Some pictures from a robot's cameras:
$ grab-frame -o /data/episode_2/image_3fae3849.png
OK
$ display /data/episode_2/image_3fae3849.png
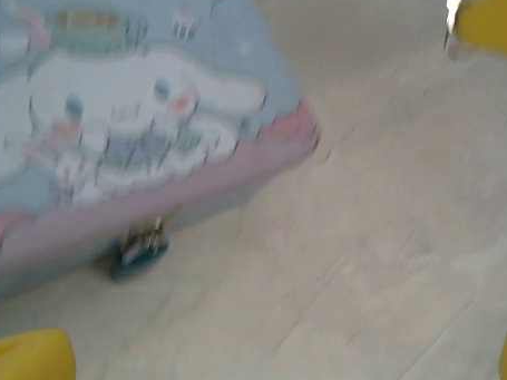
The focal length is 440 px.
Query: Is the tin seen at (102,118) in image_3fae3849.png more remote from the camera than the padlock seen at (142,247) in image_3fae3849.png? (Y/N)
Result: N.
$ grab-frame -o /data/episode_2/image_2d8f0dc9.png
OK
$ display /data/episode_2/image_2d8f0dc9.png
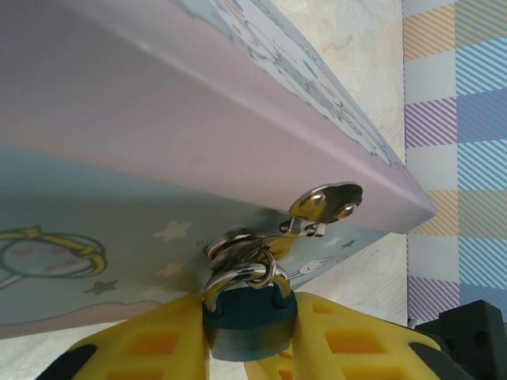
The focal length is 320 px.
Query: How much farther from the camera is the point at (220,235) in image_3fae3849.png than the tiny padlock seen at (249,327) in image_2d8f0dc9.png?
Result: 7.0 inches.
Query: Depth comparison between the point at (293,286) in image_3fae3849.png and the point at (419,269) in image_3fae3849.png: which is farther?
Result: The point at (419,269) in image_3fae3849.png.
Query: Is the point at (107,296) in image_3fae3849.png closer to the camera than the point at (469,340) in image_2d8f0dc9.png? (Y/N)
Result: N.
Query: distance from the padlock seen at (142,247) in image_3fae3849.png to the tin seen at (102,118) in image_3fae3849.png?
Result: ~2.5 inches.
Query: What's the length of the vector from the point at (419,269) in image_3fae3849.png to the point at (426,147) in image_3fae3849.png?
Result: ~4.2 inches.
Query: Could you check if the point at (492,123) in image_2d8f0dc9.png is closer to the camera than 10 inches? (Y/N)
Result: N.
